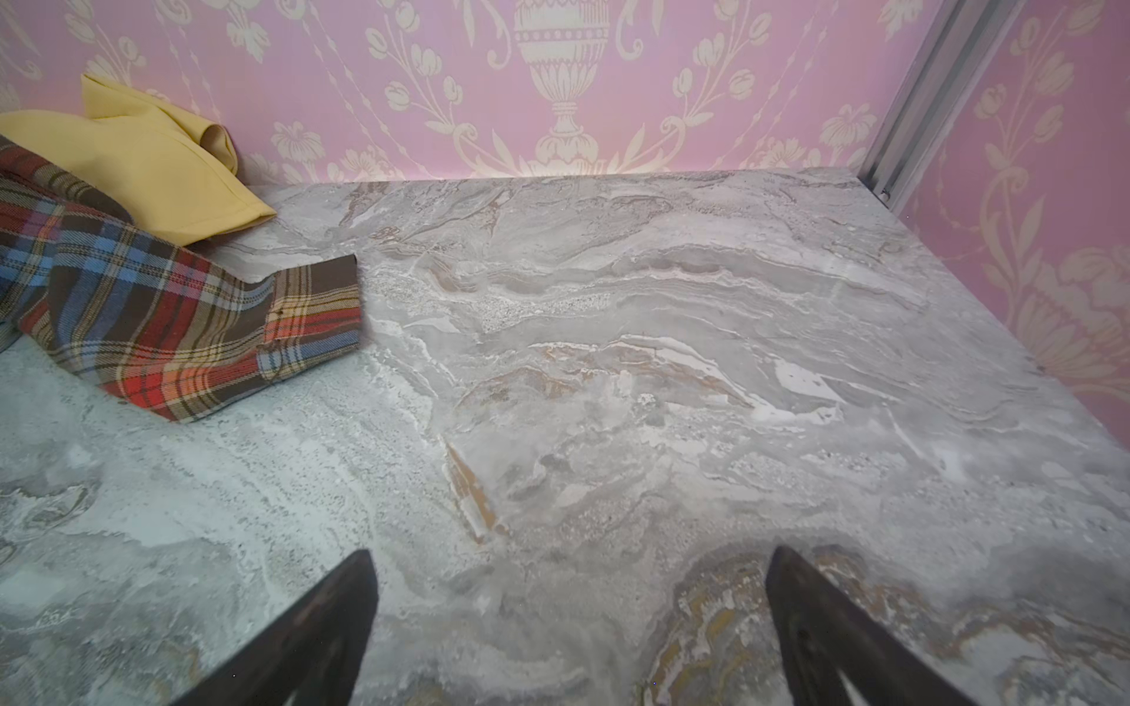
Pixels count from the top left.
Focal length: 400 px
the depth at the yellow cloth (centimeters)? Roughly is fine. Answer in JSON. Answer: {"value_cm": 32}
